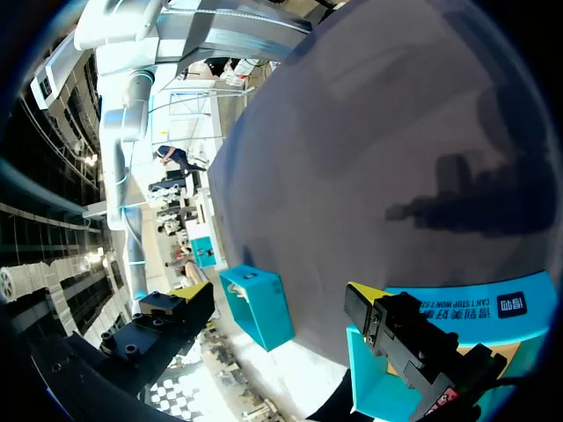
- I'm trying to tell which is farther from the camera, the spot at (180, 112) or the spot at (398, 134).
- The spot at (180, 112).
- I'm trying to tell which is farther from the camera, the spot at (244, 211) or the spot at (175, 126).
- The spot at (175, 126).
- I'm trying to tell which is farther from the camera, the spot at (389, 212) or the spot at (186, 110).
- The spot at (186, 110).
- If you stretched a string from the spot at (268, 127) straight to the spot at (398, 134), how long would it be, in millimetres?
- 404 mm.
- If I'm looking through this camera, how far away is the spot at (268, 127), in millimetres?
- 541 mm.
- Checking: how far is the spot at (244, 211) from the spot at (175, 126), in millimetres?
- 3793 mm.
- Tell me the distance between the spot at (389, 212) and the spot at (180, 112). In millimetres, please.
- 3874 mm.
